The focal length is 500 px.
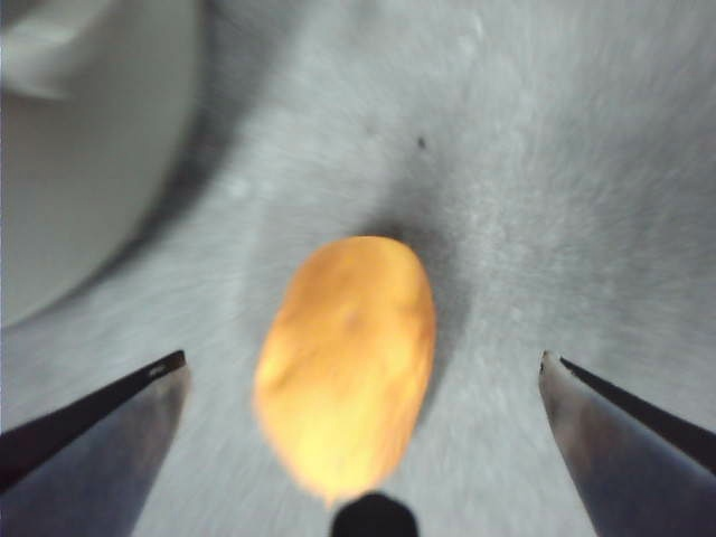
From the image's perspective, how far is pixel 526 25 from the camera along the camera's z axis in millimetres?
224

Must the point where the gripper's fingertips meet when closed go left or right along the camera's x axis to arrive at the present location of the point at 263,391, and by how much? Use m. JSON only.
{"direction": "left", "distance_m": 0.034}

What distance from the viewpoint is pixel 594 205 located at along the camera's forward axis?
0.211 meters

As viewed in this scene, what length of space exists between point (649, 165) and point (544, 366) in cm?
12.5

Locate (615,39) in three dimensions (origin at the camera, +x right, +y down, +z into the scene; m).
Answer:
(0.107, -0.097, 0.217)

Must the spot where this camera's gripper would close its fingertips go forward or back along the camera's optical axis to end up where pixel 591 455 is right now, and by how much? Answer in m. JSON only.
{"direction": "back", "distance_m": 0.025}

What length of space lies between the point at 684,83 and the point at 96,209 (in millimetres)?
239

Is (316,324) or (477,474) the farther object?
(477,474)

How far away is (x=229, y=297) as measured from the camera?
9.21 inches

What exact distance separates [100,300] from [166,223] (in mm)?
49

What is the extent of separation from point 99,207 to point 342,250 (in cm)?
9.2

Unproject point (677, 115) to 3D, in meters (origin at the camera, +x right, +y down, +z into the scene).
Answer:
(0.128, -0.063, 0.209)

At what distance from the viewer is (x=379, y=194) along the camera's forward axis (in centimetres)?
22.7

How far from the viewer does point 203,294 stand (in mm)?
236

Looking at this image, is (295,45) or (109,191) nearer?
(109,191)

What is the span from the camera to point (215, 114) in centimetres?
24.4

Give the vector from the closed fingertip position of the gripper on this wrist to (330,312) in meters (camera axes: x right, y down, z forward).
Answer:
(-0.012, -0.011, 0.031)

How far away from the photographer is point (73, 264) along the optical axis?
19.8cm

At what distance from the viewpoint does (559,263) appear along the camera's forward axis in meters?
0.212

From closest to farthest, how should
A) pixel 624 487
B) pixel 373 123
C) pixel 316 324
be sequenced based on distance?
pixel 624 487
pixel 316 324
pixel 373 123

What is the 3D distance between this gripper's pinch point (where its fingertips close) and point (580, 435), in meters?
0.053

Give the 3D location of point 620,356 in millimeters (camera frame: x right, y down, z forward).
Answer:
(102, 36, 204)

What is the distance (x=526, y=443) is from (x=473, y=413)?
2.4 centimetres

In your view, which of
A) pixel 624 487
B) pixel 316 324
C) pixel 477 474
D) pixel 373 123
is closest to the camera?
pixel 624 487

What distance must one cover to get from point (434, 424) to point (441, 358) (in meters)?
0.028

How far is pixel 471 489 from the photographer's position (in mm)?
209

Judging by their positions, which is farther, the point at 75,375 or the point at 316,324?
the point at 75,375
